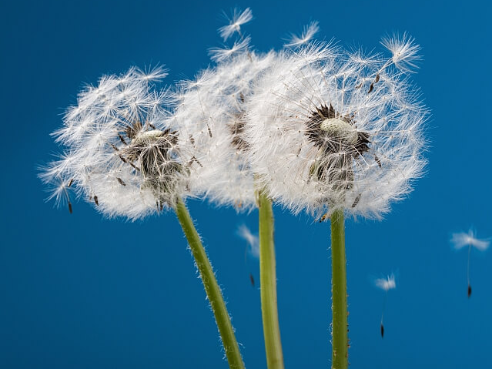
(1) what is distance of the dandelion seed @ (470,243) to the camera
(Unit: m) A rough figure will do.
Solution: 0.30 meters
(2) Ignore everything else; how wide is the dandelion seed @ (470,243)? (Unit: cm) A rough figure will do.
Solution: 1 centimeter
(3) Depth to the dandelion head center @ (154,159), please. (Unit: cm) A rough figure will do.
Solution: 26 centimeters
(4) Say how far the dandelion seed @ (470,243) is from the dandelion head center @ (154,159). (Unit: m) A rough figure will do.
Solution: 0.08 meters
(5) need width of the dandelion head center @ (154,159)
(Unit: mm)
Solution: 15 millimeters
